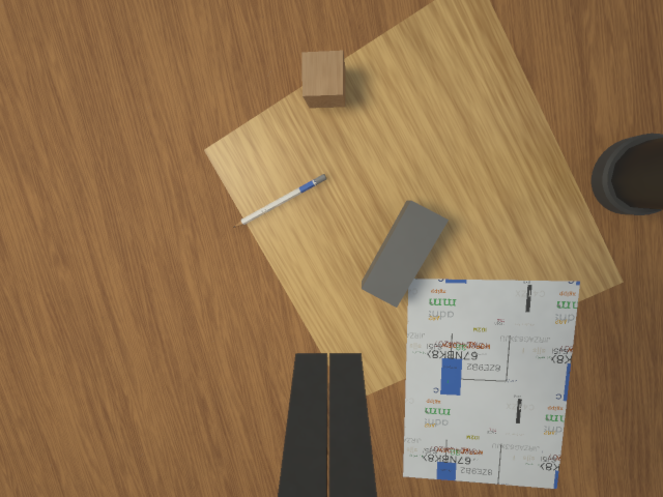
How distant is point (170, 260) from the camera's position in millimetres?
441

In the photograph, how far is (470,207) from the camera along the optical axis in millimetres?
388

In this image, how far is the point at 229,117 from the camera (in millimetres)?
403

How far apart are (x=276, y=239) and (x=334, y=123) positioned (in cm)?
16.8

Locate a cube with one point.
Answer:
[323,79]

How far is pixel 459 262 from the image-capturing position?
0.40 metres

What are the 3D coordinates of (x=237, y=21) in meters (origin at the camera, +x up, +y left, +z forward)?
(0.282, 0.116, 0.384)

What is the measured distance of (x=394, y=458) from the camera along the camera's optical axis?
0.45 metres

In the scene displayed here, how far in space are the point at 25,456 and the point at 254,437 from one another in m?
0.41

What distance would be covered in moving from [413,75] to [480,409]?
0.45 meters

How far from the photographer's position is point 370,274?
37.3 centimetres

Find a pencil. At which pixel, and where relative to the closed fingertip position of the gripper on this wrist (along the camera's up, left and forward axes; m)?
[282,200], offset (0.110, 0.063, 0.286)

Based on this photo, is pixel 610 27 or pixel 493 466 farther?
pixel 493 466

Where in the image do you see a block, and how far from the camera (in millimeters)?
(403, 253), 365 millimeters

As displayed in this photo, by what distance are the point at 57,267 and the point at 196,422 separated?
1.027ft

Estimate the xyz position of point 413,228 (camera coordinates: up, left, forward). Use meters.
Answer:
(0.023, -0.096, 0.360)

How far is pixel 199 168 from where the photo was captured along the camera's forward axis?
417mm

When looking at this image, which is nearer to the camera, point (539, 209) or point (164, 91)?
point (539, 209)

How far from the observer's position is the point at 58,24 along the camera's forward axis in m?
0.41
